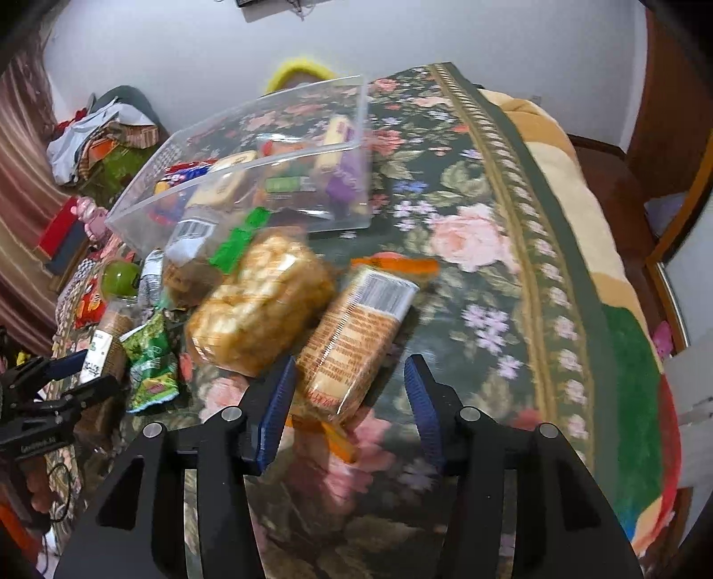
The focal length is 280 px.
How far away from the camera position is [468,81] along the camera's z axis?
1.145 feet

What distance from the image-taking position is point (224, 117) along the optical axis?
0.817 feet

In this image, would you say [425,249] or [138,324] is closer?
[425,249]

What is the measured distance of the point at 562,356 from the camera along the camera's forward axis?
0.110 metres

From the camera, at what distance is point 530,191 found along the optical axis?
0.172m

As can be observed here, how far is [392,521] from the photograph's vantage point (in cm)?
8.3

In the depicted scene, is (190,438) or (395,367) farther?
(395,367)

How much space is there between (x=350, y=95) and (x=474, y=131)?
133 millimetres

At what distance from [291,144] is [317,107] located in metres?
0.098

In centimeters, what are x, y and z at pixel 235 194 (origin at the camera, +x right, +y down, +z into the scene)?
(-7.7, -6.9, 16.9)

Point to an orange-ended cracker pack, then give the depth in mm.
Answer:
(356, 338), 120 mm

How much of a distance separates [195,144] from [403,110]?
27.7 cm

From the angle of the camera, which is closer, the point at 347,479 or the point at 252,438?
the point at 252,438

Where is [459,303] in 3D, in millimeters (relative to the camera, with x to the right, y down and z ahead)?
(61, 4, 143)

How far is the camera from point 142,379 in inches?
5.48

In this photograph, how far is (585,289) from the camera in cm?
12.6

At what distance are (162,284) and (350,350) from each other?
0.440 ft

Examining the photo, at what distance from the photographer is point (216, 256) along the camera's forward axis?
0.399ft
